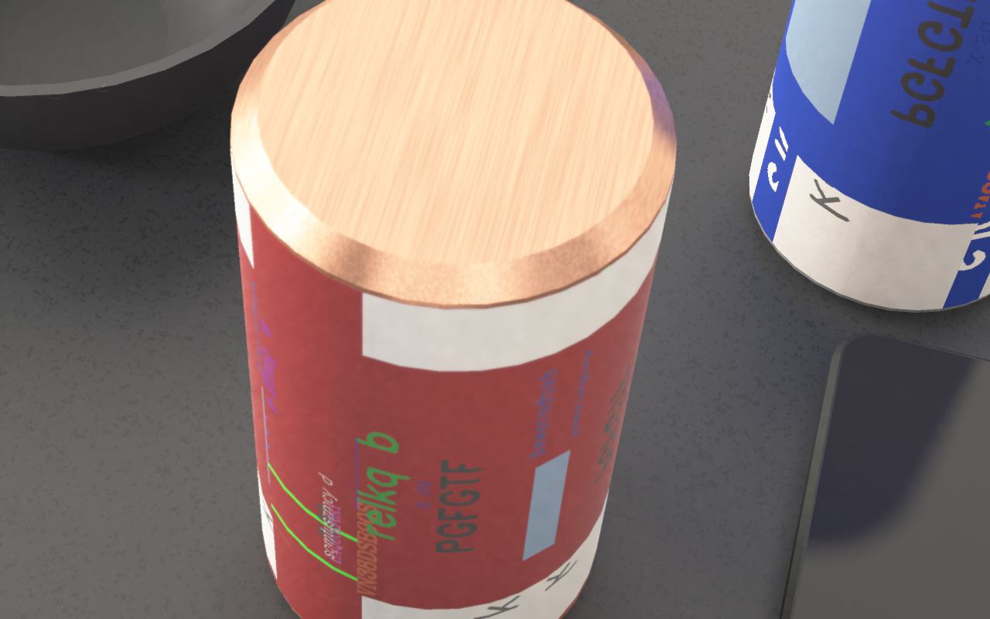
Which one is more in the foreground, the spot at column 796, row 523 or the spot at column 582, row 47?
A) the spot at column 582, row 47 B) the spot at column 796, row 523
A
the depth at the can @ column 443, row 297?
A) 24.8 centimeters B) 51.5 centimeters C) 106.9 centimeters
A
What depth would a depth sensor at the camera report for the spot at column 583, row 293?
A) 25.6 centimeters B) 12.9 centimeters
A
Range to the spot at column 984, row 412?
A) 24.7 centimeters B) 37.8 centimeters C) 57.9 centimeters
B
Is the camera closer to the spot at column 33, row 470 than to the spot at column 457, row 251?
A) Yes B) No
B
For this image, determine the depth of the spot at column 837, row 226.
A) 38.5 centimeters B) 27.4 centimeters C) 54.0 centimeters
A
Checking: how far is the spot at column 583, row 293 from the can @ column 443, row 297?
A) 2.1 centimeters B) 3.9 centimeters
A
